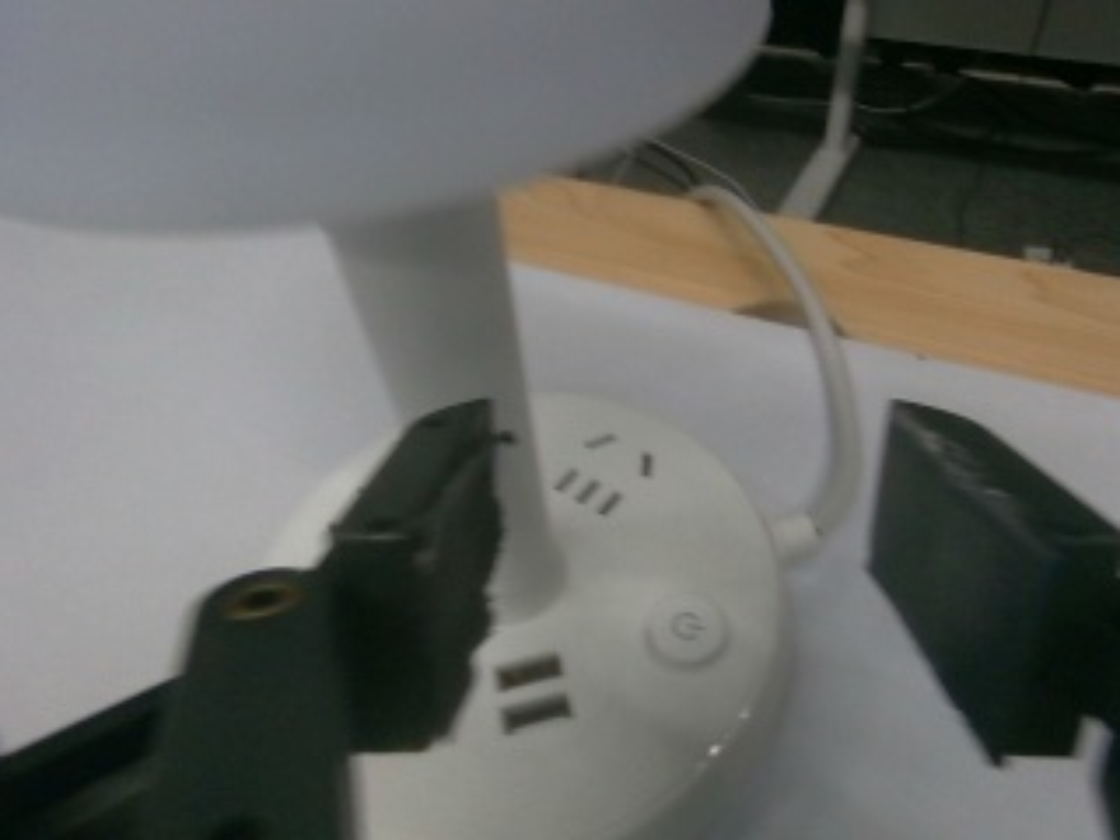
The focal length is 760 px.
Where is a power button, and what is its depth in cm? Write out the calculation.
Position in the image: (680, 635)
Opposite edges: (649, 631), (726, 631)
Size in pixels = 726 - 649 = 77 px
True size: about 1.6 cm
Distance from the camera = focal length * true size / size in pixels = 760 * 1.6 / 77 = 15.8 cm
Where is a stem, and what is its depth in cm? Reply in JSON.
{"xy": [442, 369], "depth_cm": 11.2}
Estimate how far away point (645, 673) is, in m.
0.15
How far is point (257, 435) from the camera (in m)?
0.24
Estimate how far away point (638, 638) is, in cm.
15.5
